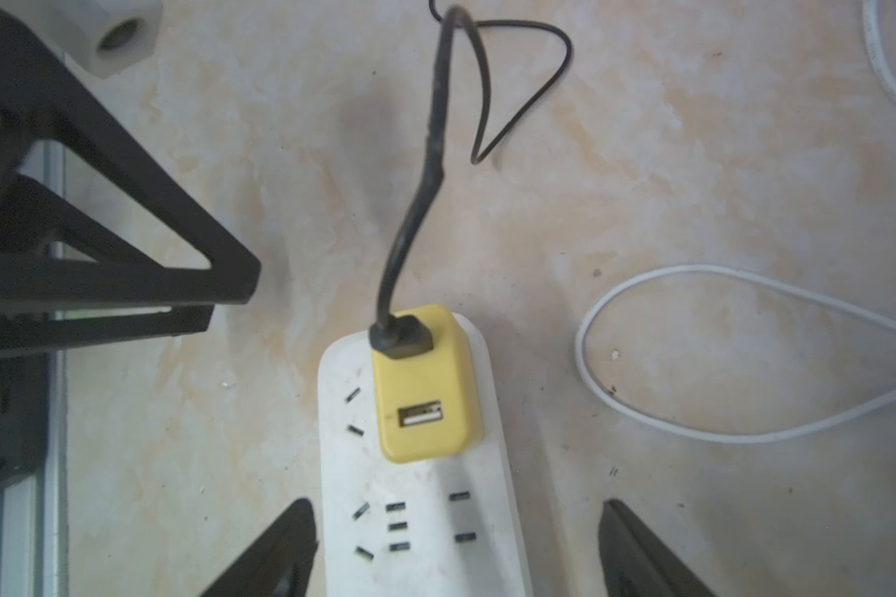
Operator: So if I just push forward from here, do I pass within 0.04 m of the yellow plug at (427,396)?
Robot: Yes
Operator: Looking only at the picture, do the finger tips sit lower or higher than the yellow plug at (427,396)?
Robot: Lower
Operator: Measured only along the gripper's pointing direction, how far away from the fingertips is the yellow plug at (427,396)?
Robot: Around 19 mm
